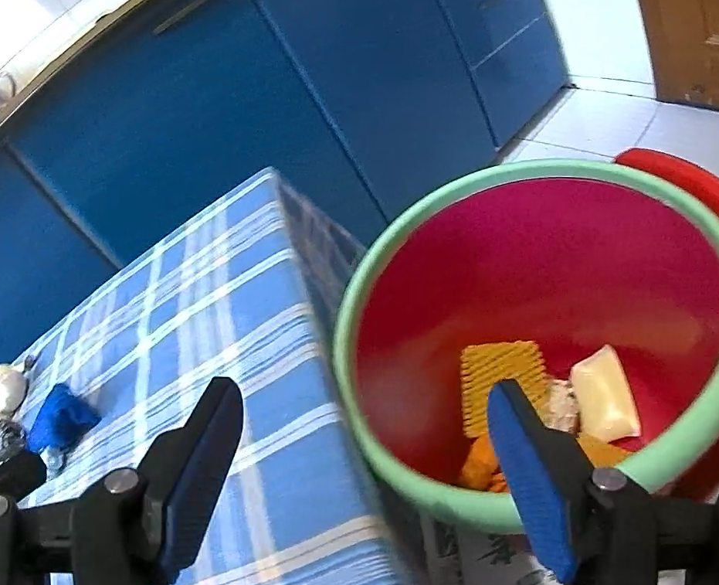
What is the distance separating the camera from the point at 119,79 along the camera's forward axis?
0.619m

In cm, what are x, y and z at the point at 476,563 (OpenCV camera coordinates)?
(10.4, 24.8, 37.1)

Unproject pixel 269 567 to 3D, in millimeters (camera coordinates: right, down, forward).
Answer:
(-41, 127, 190)

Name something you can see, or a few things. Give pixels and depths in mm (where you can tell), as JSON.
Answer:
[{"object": "yellow ridged wrapper", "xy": [503, 371]}, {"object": "cardboard box", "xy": [487, 572], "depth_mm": 360}, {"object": "pale packet", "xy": [603, 394], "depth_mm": 389}]

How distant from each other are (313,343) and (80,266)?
606mm

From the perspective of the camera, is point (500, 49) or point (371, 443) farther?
point (500, 49)

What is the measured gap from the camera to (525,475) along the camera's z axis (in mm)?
89

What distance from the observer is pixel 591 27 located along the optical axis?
3.391 feet

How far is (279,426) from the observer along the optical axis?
0.804ft

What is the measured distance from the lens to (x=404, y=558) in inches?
7.18

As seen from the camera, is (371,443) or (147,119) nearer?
(371,443)

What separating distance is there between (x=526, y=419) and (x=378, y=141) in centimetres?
91.1

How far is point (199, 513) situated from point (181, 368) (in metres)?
0.258

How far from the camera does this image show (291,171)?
2.809 ft

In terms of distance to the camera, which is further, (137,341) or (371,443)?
(137,341)

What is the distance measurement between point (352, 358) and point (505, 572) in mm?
257

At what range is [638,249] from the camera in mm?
292

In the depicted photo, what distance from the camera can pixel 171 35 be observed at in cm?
63.6
